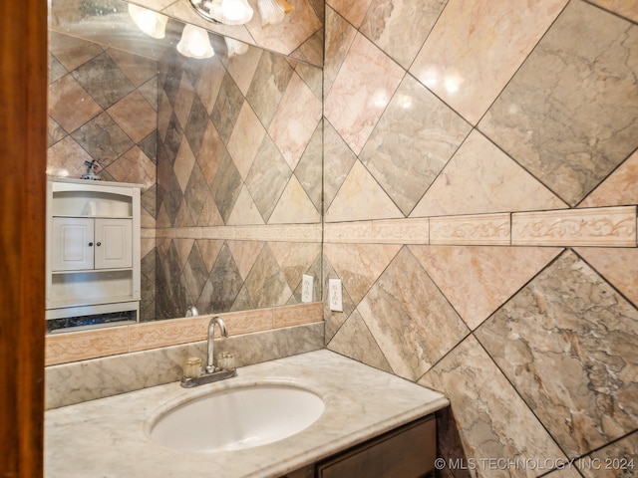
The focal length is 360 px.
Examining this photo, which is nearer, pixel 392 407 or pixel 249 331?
pixel 392 407

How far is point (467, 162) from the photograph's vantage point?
0.97 metres

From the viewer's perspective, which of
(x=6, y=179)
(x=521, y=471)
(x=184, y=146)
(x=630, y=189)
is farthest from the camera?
(x=184, y=146)

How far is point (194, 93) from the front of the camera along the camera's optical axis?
1217 mm

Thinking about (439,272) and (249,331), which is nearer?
(439,272)

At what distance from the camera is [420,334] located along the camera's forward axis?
1.09 metres

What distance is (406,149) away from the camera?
113cm

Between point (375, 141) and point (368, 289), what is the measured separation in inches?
20.5

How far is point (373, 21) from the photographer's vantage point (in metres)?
1.25

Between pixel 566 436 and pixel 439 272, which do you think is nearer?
pixel 566 436

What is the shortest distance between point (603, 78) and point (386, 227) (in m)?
0.66

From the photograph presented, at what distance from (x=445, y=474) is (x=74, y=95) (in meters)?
1.49

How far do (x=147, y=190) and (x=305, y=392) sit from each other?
0.80 meters

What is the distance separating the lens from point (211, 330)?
1136mm

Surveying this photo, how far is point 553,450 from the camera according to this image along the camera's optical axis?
798 millimetres

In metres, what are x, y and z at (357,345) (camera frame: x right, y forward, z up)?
(0.14, 1.32, -0.39)

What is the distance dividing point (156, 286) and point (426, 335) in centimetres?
84

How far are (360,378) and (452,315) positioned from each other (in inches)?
14.3

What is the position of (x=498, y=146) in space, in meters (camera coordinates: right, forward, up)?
(0.45, 0.90, 0.23)

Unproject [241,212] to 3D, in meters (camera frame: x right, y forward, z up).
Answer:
(-0.30, 1.36, 0.10)

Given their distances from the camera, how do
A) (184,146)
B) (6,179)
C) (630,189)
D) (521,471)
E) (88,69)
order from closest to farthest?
(6,179) → (630,189) → (521,471) → (88,69) → (184,146)

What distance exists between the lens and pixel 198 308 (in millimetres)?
1201

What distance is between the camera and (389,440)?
0.88 metres
